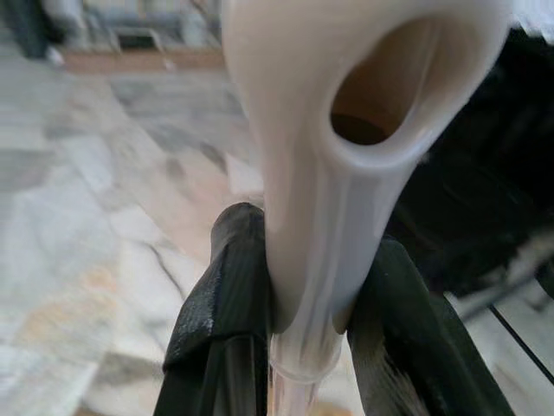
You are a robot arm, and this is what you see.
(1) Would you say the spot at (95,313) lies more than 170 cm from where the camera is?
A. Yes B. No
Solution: B
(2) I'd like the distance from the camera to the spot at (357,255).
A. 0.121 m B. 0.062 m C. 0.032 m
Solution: B
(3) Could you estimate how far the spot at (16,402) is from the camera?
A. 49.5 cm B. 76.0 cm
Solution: B
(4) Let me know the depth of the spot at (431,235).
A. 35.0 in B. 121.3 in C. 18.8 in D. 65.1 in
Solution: A
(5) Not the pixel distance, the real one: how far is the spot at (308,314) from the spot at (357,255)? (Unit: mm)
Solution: 19 mm
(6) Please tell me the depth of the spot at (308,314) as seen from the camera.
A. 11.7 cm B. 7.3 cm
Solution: B
